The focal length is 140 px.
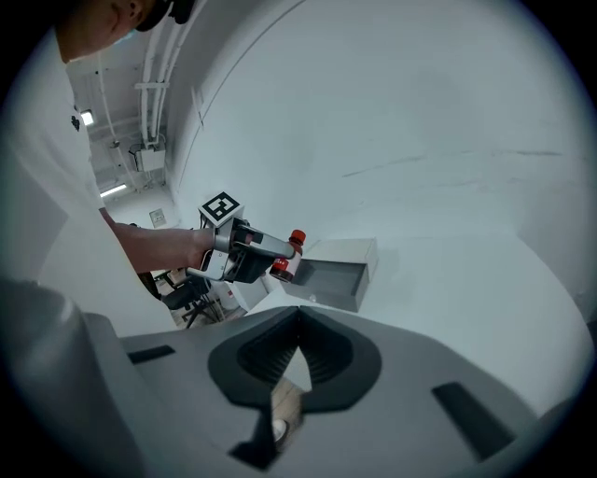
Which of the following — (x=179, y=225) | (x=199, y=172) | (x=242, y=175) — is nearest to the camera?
(x=242, y=175)

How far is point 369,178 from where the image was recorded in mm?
467

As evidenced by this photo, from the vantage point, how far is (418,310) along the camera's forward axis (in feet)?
0.663

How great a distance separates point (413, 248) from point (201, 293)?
5.123ft

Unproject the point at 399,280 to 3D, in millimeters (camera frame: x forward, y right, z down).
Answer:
(286, 238, 102)

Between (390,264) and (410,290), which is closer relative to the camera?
(410,290)

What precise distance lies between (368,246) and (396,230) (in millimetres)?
226

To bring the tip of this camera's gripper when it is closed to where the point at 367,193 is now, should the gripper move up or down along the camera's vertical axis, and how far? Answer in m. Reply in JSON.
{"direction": "up", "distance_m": 0.219}

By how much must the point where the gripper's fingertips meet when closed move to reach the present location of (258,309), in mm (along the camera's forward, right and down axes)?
(235, -99, 137)

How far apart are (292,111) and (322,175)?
324mm

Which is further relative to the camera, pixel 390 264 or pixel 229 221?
pixel 390 264

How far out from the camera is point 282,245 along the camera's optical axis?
9.41 inches

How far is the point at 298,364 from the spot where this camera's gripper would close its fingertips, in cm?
17.3

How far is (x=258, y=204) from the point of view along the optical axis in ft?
2.877

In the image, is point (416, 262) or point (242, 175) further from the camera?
point (242, 175)

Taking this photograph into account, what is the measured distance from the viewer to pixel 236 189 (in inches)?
37.62

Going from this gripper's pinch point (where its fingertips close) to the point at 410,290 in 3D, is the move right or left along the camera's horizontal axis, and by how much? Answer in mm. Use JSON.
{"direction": "right", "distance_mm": 249}

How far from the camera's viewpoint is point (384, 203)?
0.471m

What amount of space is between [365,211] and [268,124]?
0.628 m

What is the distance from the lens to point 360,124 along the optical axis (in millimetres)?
399

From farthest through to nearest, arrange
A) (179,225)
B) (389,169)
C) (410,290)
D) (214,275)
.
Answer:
1. (179,225)
2. (389,169)
3. (410,290)
4. (214,275)

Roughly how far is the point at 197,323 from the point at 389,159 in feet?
6.493

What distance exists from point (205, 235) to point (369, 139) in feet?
1.847

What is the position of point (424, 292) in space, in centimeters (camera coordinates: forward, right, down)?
(22.7, 26.4, 11.6)

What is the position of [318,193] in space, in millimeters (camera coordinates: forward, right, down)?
(609, 87, -195)

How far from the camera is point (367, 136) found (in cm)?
40.7

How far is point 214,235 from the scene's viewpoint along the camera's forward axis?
205 mm
